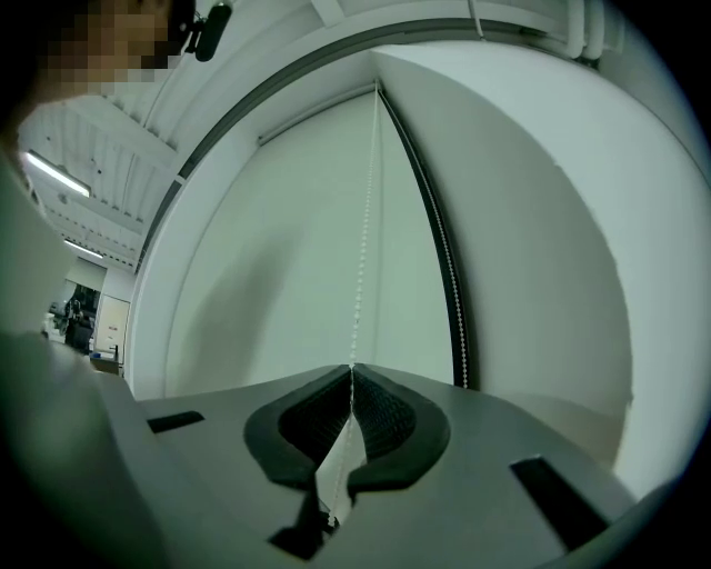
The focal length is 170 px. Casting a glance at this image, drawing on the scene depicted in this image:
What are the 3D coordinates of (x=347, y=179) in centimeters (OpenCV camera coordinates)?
(-2.0, -27.2, 40.0)

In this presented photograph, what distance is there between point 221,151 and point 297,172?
22.15 inches

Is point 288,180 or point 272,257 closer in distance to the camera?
point 272,257

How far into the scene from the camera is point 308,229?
36.7 cm

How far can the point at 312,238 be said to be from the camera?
35.1 cm

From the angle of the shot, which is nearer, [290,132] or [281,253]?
[281,253]

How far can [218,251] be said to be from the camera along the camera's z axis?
47.3 cm

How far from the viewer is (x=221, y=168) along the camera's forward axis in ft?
1.964

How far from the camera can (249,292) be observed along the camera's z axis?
0.351 metres

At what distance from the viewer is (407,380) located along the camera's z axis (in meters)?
0.083

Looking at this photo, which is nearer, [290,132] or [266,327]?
[266,327]

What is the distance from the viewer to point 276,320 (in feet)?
0.982

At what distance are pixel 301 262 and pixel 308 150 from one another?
0.546 metres

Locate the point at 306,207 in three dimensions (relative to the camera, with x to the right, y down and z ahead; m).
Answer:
(-0.126, -0.196, 0.404)

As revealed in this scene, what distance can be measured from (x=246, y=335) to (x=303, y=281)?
173mm

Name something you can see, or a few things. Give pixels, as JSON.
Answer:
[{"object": "bead chain", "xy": [362, 245]}]

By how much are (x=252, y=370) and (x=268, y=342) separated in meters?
0.068

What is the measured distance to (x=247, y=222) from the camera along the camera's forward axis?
475mm
